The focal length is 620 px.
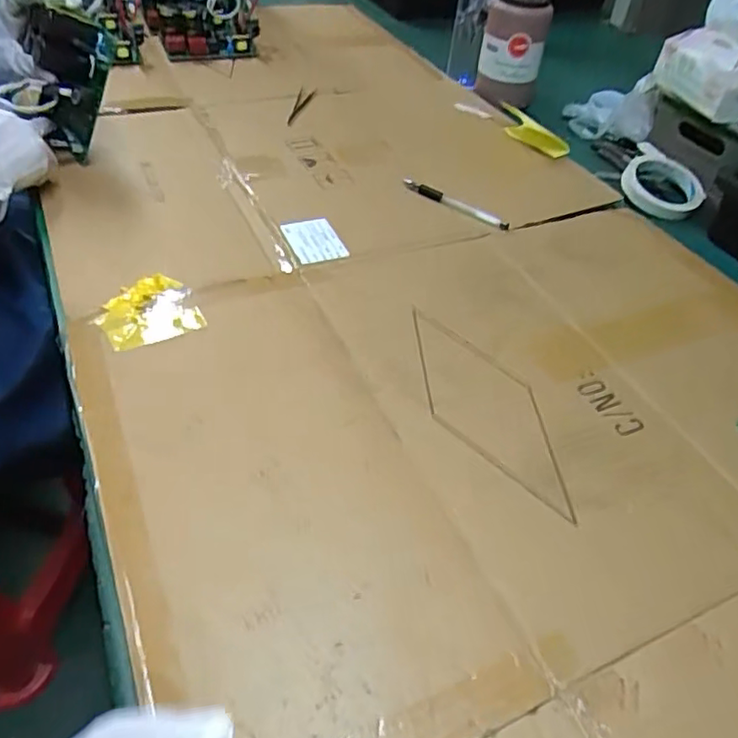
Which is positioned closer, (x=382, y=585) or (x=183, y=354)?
(x=382, y=585)

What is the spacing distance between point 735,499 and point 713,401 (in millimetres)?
96

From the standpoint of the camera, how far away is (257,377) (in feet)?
1.525

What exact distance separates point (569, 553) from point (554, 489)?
0.048 metres

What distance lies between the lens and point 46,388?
66.2cm

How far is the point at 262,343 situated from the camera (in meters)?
0.494

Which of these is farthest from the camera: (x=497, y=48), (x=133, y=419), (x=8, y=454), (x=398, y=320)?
(x=497, y=48)

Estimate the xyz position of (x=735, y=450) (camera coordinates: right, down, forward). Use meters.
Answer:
(0.285, 0.063, 0.476)

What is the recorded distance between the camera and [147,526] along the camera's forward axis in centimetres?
38.6

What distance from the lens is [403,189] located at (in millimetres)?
723

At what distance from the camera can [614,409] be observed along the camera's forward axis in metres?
0.493

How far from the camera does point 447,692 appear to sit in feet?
1.072

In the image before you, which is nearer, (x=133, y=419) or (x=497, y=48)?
(x=133, y=419)

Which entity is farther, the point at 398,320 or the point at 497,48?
the point at 497,48

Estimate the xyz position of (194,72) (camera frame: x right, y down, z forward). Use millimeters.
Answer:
(-261, -441, 921)

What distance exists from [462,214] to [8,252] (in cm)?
51.4

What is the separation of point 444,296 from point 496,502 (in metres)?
0.224

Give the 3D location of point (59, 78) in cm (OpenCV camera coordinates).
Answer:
(-32.7, -30.6, 65.2)

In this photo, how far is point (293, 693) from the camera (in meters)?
0.318

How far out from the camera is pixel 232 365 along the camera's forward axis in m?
0.473

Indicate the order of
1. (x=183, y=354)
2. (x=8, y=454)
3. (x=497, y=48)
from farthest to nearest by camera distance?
(x=497, y=48)
(x=8, y=454)
(x=183, y=354)

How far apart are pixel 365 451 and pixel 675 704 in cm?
23.2

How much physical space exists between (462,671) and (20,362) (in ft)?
1.829
